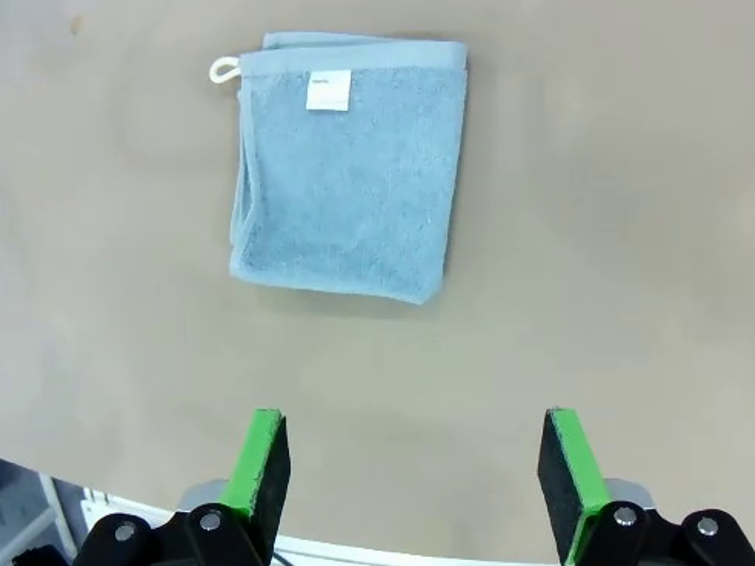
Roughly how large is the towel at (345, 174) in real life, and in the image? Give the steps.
Real size ≈ 19.6 cm
Edges: (337, 292), (355, 35)
Size in pixels = √((355 - 337)² + (292 - 35)²) = 258 px
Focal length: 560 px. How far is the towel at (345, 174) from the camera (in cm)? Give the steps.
Depth = focal length · real size / size in pixels = 560 · 19.6 / 258 = 42.5 cm
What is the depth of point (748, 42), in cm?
34.9
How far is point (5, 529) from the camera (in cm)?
181.8
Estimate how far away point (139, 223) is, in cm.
45.9
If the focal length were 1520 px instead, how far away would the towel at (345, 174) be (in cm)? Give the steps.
Depth = focal length · real size / size in pixels = 1520 · 19.6 / 258 = 115.5 cm
